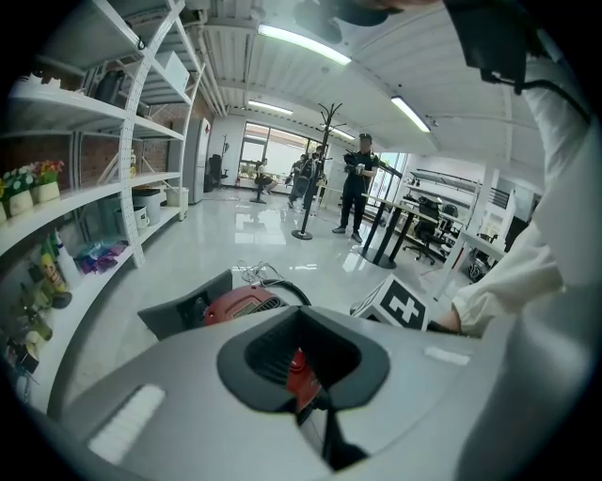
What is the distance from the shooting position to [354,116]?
2988 millimetres

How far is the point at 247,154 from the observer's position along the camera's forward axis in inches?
162.66

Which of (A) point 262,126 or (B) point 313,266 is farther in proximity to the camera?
(A) point 262,126

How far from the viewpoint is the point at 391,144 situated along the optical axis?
374.9cm

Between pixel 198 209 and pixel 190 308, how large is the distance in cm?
233.1

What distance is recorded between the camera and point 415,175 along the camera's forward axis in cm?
319.8

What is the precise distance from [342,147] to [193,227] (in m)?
5.458

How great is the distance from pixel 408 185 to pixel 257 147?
15.470ft

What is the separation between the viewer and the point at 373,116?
8.590 ft

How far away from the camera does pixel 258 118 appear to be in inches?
143.77

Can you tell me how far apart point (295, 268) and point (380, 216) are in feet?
4.276

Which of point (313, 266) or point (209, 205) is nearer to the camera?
point (313, 266)

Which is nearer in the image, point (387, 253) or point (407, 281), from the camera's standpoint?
point (407, 281)

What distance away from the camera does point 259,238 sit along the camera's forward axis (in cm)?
155.9

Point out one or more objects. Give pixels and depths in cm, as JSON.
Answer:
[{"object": "vacuum cleaner", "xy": [235, 303], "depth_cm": 27.8}]

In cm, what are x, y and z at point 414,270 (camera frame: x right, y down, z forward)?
(160.7, 40.1, 168.0)

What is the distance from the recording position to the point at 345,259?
154.9 cm

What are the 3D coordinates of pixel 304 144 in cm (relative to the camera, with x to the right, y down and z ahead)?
(15.7, -338.5, 440.1)
